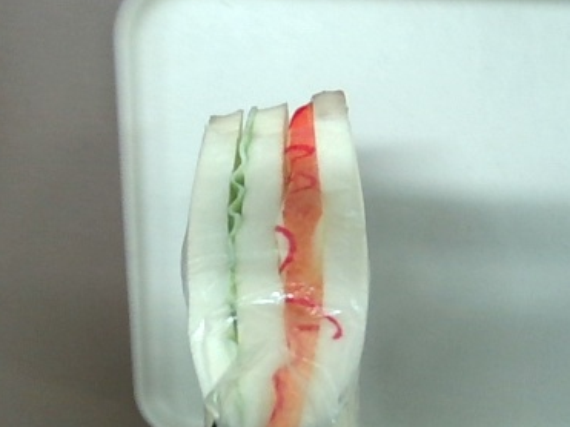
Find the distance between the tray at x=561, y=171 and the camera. 30.9 cm
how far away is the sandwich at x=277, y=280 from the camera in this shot 13.9 cm
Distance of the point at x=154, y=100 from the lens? 32.5 cm
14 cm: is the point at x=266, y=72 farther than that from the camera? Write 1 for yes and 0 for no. 1
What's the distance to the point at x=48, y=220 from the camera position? 34.9 cm
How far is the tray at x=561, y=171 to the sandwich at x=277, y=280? 22.9 cm
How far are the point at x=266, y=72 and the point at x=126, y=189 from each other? 10.2 cm
